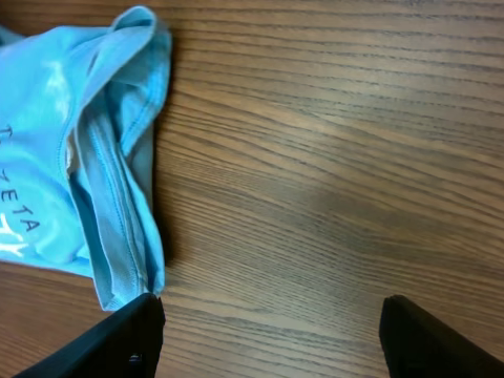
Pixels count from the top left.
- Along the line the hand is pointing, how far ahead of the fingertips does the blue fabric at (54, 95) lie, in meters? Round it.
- Roughly 0.18 m
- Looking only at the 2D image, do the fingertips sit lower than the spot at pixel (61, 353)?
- No
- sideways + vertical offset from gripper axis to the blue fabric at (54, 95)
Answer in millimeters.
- Left by 159 mm; up by 30 mm
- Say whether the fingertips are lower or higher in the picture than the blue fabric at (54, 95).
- Lower
